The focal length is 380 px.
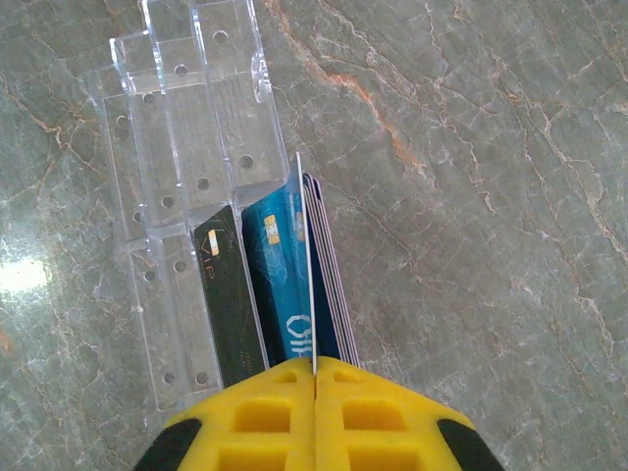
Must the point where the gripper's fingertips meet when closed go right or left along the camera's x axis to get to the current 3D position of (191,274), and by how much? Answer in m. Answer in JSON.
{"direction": "left", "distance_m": 0.077}

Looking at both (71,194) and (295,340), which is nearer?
(295,340)

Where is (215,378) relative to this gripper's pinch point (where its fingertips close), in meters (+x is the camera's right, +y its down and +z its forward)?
(-0.061, 0.052, 0.134)

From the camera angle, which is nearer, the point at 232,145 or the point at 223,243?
the point at 223,243

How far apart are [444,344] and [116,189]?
0.741ft

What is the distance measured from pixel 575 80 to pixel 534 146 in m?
0.06

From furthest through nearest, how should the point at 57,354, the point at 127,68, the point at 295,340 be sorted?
the point at 127,68 > the point at 57,354 > the point at 295,340

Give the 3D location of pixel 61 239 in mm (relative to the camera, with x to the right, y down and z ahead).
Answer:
(-156, 5, 230)

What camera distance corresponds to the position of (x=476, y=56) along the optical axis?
0.857 ft

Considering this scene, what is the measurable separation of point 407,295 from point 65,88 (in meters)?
0.25

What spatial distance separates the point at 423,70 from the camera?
257 millimetres

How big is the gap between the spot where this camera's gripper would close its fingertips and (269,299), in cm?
5.7

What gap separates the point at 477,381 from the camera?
0.782 feet

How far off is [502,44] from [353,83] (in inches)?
4.33

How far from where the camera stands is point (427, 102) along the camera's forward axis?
0.26 meters

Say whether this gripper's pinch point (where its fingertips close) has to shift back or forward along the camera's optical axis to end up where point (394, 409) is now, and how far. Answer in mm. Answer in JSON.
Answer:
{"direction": "back", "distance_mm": 24}

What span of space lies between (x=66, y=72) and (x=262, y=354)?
22.6 centimetres

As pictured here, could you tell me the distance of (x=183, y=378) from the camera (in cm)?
22.6

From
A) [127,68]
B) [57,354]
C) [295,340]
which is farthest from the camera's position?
[127,68]

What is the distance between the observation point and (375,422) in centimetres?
7.2

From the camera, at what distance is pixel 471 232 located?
0.25m

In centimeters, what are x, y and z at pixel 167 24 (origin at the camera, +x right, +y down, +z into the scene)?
(-9.9, -13.6, 24.9)

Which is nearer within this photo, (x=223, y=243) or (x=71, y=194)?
(x=223, y=243)

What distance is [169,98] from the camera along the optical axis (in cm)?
24.2

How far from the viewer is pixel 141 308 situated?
0.751 ft

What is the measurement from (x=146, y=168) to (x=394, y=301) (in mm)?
175

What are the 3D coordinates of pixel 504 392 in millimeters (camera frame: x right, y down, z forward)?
(117, 100, 239)
